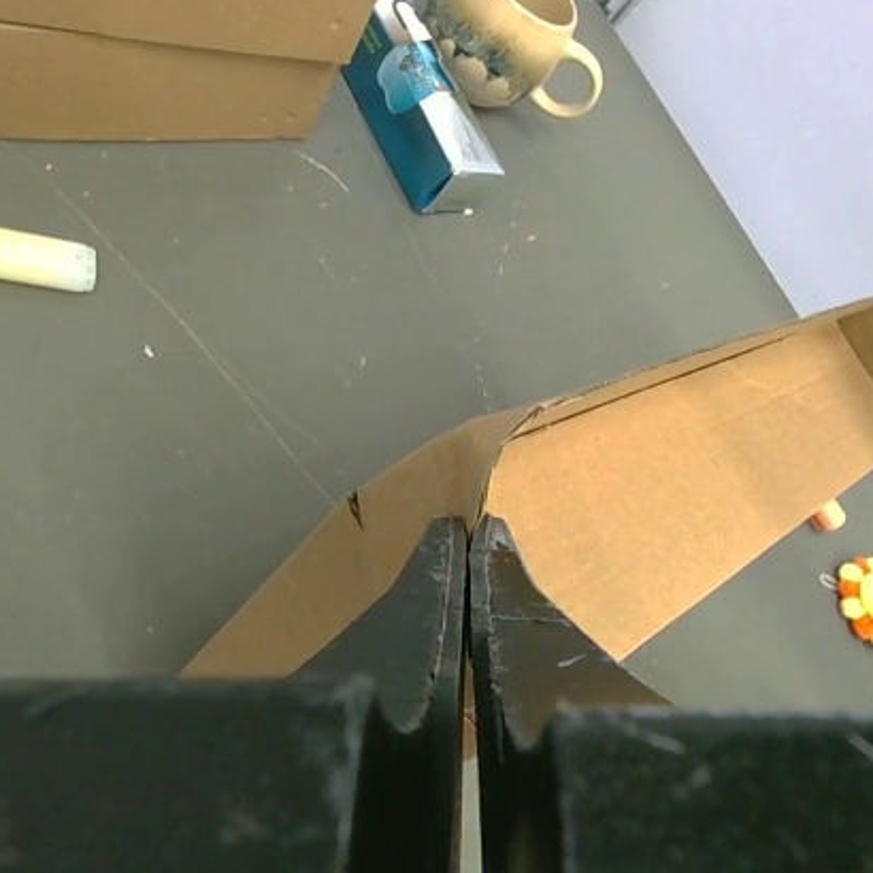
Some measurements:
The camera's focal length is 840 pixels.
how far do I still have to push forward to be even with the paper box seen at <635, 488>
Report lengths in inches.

2.2 inches

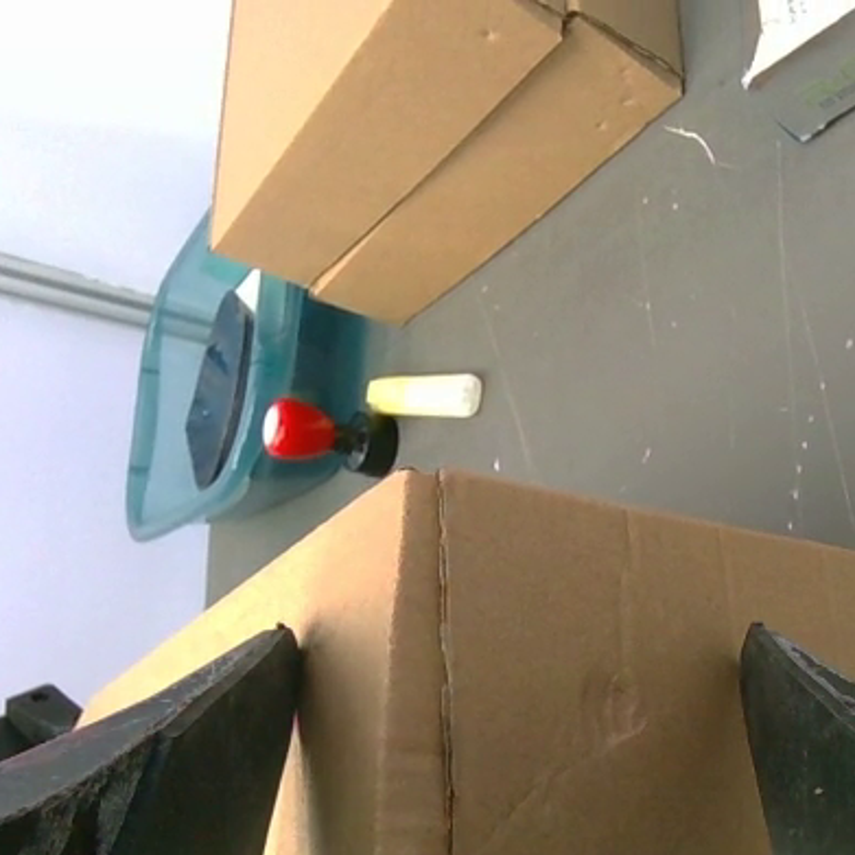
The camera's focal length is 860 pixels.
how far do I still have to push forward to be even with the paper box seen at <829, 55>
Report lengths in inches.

8.2 inches

